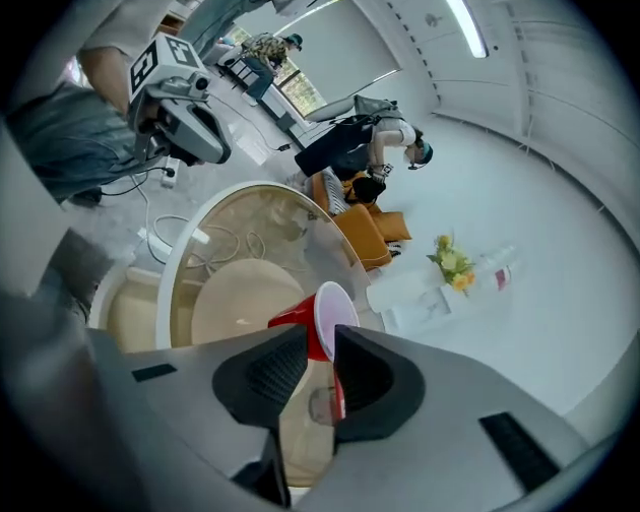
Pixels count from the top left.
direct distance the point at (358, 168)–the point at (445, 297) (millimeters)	1944
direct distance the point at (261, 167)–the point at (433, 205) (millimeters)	1648
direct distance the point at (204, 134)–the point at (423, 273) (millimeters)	552
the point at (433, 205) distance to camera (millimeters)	1285
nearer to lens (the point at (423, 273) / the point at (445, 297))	point at (423, 273)
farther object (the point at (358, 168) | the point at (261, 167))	point at (358, 168)
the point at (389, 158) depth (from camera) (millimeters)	2084
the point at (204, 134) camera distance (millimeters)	116
